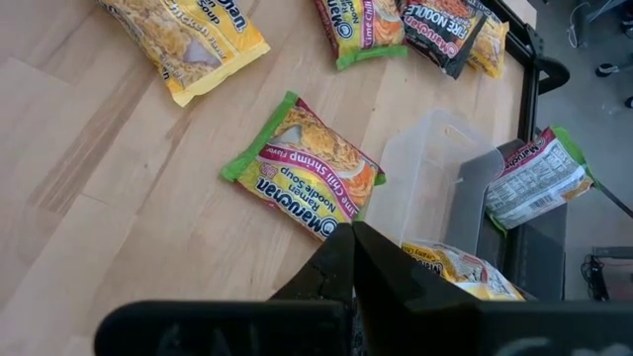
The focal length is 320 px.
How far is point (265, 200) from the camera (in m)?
0.31
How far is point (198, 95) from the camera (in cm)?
31.7
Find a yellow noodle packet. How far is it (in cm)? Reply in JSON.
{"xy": [199, 38], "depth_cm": 30.0}
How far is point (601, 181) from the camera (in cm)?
258.7
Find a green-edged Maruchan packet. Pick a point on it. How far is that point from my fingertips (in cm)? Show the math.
Where the fingertips would meet: at (348, 235), depth ≈ 10.9 cm
Green-edged Maruchan packet: at (302, 168), depth ≈ 32.0 cm
Ahead = object depth - fingertip depth = 32.0 - 10.9 = 21.1 cm
Right of the fingertips ≈ -2.6 cm
Down from the fingertips ≈ -3.1 cm
Distance = sqrt(ahead^2 + right^2 + down^2) = sqrt(21.1^2 + (-2.6)^2 + (-3.1)^2) = 21.5 cm
